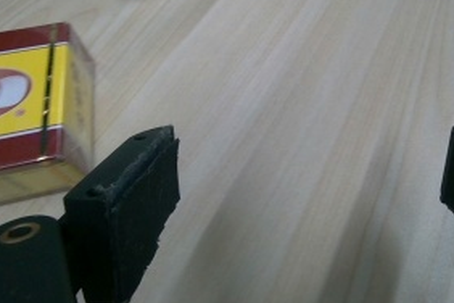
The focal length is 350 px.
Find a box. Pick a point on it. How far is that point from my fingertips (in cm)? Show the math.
Where the fingertips would meet: pixel (310, 147), depth ≈ 11.4 cm
Box: pixel (15, 74), depth ≈ 11.8 cm
Ahead = object depth - fingertip depth = 11.8 - 11.4 = 0.4 cm
Right of the fingertips ≈ -10.0 cm
Down from the fingertips ≈ -2.4 cm
Total distance = sqrt(ahead^2 + right^2 + down^2) = sqrt(0.4^2 + (-10.0)^2 + (-2.4)^2) = 10.3 cm
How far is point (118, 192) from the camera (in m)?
0.065
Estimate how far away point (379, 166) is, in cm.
13.2
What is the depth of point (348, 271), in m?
0.114
